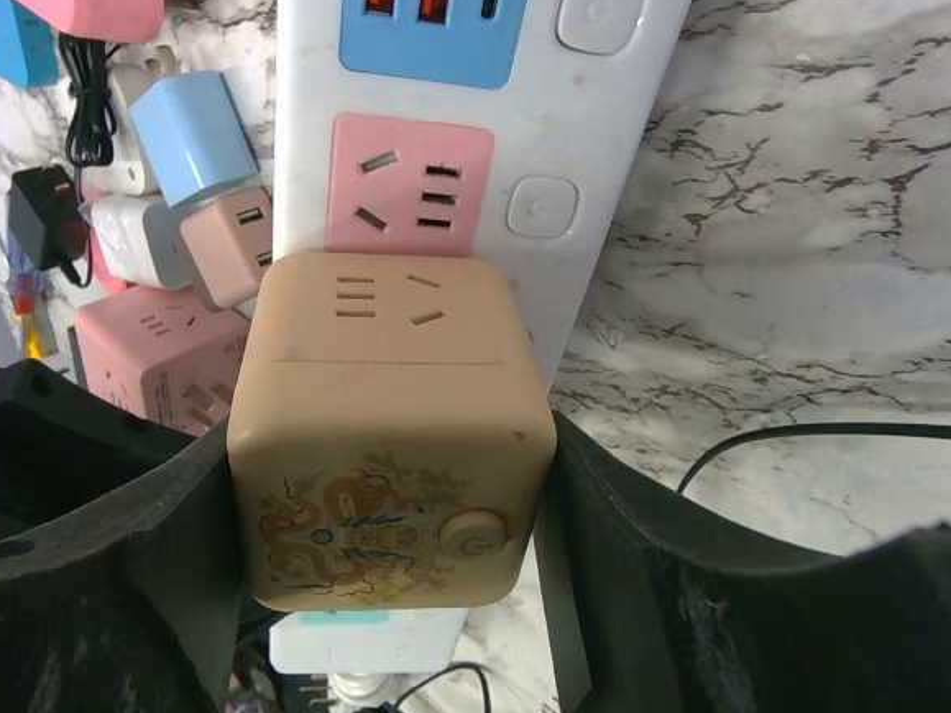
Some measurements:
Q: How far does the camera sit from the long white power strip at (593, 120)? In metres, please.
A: 0.135 m.
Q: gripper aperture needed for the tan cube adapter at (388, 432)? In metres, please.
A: 0.054 m.
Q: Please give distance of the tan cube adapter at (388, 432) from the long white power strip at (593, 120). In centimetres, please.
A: 8.0 cm.
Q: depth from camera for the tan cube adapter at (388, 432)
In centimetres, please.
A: 10.4 cm.
